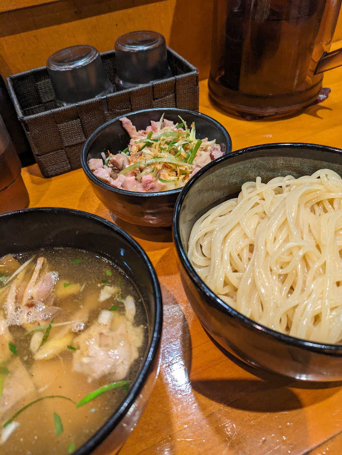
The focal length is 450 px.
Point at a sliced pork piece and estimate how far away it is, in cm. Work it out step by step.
Pixel: (108, 348)
Edge pixels: (76, 371), (141, 327)
Size in pixels = √((141 - 76)² + (371 - 327)²) = 78 px
Actual size ≈ 5.3 cm
Depth = focal length · actual size / size in pixels = 450 · 5.3 / 78 = 30.6 cm
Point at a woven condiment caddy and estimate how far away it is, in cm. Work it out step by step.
Pixel: (90, 114)
Edge pixels: (25, 128), (196, 79)
Size in pixels = √((196 - 25)² + (128 - 79)²) = 178 px
Actual size ≈ 20.1 cm
Depth = focal length · actual size / size in pixels = 450 · 20.1 / 178 = 50.8 cm
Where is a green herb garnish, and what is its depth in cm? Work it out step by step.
Pixel: (33, 403)
Edge pixels: (3, 424), (67, 397)
Size in pixels = √((67 - 3)² + (424 - 397)²) = 69 px
Actual size ≈ 4.4 cm
Depth = focal length · actual size / size in pixels = 450 · 4.4 / 69 = 28.7 cm
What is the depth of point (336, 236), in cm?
34.2
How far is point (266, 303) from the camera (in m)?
0.315
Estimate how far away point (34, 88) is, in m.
0.531
